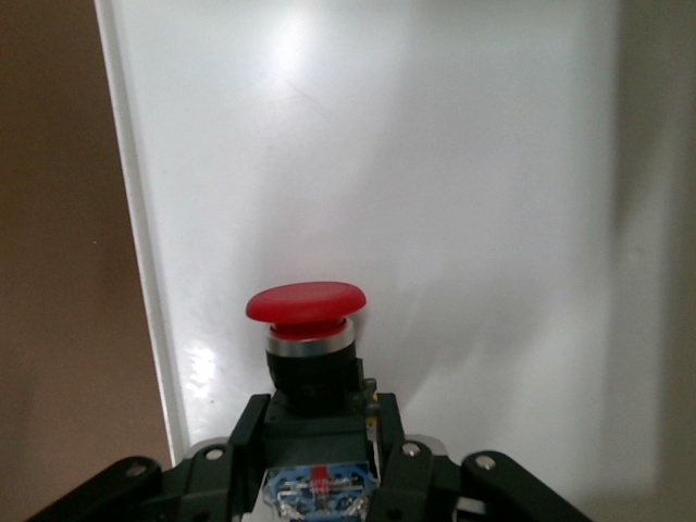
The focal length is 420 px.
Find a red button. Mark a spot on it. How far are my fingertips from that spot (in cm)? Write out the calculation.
Where the fingertips would meet: at (322, 415), depth: about 16.4 cm
Red button: at (302, 310), depth: about 13.4 cm
Ahead = object depth - fingertip depth = 13.4 - 16.4 = -3.0 cm
Right of the fingertips: about -0.4 cm
Down from the fingertips: about -4.5 cm
Distance = sqrt(ahead^2 + right^2 + down^2) = sqrt((-3.0)^2 + (-0.4)^2 + (-4.5)^2) = 5.4 cm
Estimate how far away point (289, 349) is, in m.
0.133
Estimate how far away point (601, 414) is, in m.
0.176
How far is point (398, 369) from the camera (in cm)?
17.2
